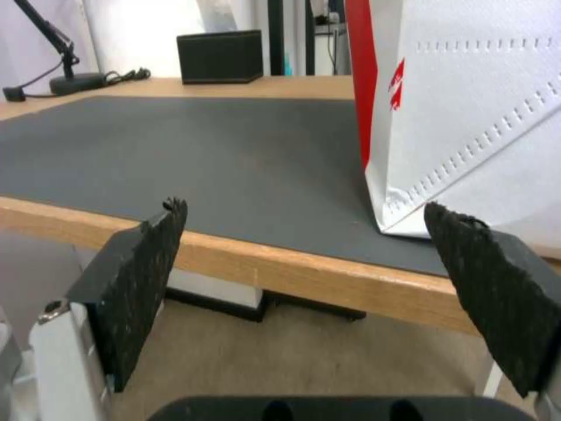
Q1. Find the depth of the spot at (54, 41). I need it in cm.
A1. 81.3 centimeters

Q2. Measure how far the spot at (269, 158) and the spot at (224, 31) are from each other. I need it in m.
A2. 0.533 meters

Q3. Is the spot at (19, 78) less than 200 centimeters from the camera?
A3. yep

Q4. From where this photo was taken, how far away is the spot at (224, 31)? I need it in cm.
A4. 76.3 centimeters

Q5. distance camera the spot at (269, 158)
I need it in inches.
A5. 14.0 inches

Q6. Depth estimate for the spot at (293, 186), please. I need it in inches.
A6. 11.7 inches

